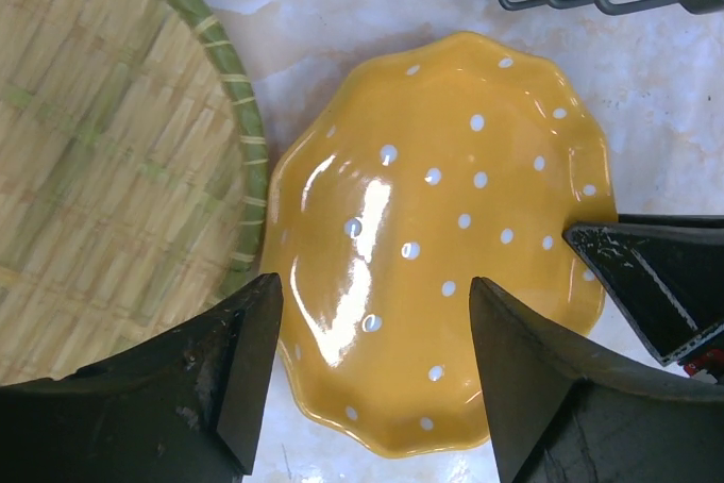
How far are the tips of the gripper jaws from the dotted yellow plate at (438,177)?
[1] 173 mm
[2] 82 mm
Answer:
2
